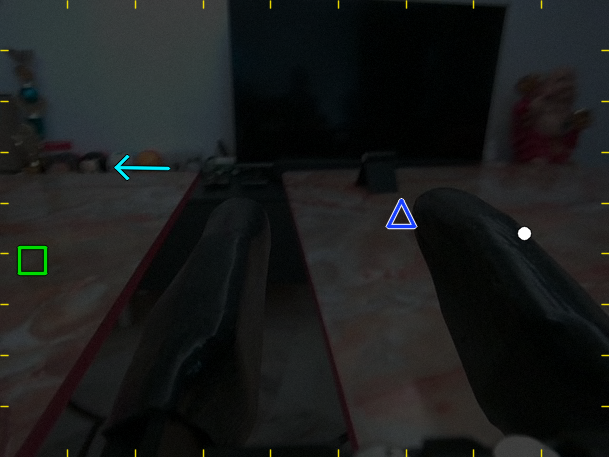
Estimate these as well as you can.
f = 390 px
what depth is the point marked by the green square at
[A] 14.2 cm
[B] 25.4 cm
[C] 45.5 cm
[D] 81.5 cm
C
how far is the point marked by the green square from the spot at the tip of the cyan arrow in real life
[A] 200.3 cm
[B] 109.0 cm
B
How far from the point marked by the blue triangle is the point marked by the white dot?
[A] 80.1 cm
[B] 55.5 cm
B
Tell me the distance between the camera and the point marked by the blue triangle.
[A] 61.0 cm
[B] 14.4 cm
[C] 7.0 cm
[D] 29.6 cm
A
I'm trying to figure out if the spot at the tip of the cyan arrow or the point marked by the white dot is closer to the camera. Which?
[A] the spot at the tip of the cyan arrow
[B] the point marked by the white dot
B
